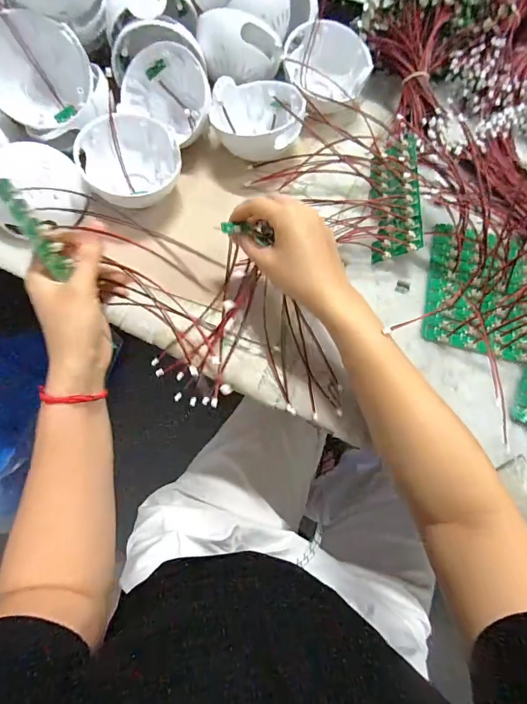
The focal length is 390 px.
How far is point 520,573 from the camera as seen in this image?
0.300 meters

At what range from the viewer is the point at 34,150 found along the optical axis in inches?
17.89

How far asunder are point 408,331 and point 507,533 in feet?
0.724

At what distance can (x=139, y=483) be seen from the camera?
1.967 feet

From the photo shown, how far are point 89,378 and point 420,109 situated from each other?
52.8cm

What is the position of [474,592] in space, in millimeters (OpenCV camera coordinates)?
(166, 189, 307)

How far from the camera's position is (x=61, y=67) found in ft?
1.556

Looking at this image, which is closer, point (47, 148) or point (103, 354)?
point (103, 354)

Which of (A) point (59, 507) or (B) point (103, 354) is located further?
(B) point (103, 354)

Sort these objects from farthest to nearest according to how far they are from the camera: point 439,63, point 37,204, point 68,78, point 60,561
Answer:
point 439,63 > point 68,78 > point 37,204 > point 60,561

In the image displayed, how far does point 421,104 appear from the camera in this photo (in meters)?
0.518

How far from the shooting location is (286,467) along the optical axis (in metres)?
0.646

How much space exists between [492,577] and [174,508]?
0.394 m

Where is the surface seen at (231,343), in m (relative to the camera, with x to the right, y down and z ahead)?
(-0.035, -0.009, 0.431)

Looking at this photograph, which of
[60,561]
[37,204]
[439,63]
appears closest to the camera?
[60,561]

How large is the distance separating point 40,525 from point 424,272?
0.480 metres

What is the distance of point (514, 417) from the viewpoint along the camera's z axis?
42.9 centimetres

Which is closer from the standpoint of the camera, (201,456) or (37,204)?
(37,204)

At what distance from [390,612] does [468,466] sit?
1.084 feet

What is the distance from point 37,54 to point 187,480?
571 millimetres

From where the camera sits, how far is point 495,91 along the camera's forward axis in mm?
542

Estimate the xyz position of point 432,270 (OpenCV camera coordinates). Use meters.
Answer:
(0.208, -0.100, 0.481)

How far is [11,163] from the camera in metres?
0.440
